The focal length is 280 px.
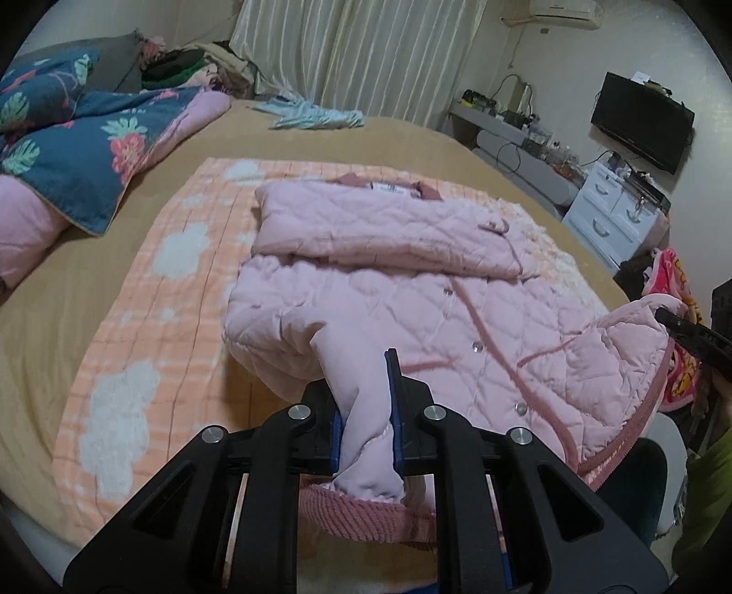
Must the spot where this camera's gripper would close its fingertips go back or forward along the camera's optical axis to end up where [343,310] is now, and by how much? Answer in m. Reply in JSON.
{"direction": "forward", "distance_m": 0.178}

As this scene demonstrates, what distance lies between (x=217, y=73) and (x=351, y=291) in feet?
6.93

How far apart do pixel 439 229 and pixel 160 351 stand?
41.1 centimetres

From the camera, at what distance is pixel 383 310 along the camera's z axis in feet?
1.06

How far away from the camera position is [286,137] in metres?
0.84

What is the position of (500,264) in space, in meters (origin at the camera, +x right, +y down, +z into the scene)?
(0.224, -0.044, 0.428)

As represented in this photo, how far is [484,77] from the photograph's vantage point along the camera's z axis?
2.24 meters

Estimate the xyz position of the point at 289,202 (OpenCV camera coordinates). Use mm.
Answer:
(-113, -133, 397)

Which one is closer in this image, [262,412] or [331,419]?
[331,419]

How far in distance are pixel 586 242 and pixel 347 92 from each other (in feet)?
7.85

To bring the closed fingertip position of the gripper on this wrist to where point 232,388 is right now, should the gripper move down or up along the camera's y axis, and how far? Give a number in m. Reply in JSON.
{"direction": "down", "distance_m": 0.059}

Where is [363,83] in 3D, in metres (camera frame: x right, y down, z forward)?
(-0.012, -1.991, 2.167)

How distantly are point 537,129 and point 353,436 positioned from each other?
271.0cm

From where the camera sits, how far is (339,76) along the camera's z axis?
2.08 meters

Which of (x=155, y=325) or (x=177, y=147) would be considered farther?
(x=177, y=147)

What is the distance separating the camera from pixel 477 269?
1.389 ft

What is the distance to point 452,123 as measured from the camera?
2606 mm

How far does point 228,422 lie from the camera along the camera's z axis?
0.21m

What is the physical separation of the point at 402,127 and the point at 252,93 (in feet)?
5.10

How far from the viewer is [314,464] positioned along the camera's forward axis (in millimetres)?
65

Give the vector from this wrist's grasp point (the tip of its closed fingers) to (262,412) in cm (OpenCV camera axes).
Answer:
(-9.3, 7.6, 9.7)

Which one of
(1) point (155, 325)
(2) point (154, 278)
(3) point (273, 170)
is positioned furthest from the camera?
(3) point (273, 170)

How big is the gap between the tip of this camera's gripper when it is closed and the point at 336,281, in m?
0.22

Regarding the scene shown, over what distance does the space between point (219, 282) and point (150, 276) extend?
117 millimetres

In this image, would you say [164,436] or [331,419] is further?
[164,436]

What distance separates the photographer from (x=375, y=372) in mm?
95

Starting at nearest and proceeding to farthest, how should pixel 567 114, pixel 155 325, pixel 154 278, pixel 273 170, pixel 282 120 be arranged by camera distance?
pixel 155 325 < pixel 154 278 < pixel 273 170 < pixel 282 120 < pixel 567 114
